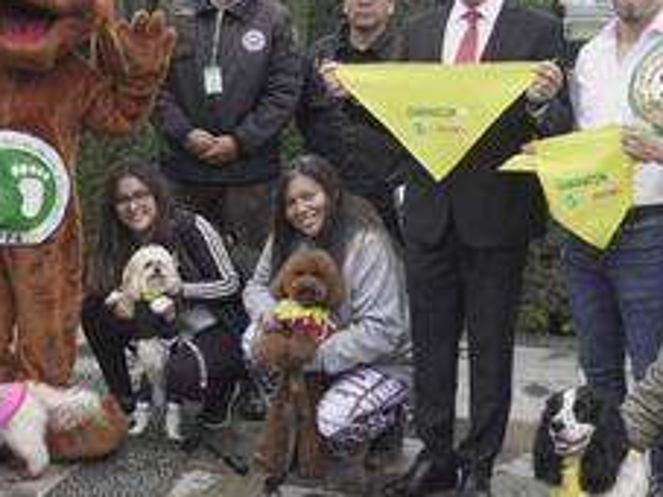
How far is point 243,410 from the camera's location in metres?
5.47

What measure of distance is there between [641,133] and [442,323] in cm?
100

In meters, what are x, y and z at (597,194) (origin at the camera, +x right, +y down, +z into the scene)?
(0.77, -0.16, 3.85)

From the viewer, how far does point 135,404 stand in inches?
206

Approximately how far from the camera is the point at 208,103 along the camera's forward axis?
526 centimetres

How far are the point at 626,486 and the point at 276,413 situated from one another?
1.43 m

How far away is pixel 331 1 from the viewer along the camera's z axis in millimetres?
10504

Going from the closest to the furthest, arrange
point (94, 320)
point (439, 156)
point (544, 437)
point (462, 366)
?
point (544, 437), point (439, 156), point (94, 320), point (462, 366)

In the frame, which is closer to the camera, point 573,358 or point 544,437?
point 544,437

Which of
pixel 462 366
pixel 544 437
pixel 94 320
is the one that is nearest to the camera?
pixel 544 437

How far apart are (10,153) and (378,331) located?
146 cm

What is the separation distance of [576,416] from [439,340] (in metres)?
1.02

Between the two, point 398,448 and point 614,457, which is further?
point 398,448

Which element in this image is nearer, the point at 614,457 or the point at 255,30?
the point at 614,457

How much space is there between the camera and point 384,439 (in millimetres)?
4733

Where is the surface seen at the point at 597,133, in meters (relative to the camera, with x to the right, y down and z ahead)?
(0.77, -0.34, 3.85)

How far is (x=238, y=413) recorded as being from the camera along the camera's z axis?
5460mm

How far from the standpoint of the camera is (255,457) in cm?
471

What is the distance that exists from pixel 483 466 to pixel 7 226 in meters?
1.88

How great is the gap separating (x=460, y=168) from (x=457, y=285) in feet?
1.41

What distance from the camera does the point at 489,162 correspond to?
4142 mm

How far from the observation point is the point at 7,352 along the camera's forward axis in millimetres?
4801

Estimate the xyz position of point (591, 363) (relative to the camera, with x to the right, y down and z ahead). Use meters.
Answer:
(0.83, 0.37, 4.25)
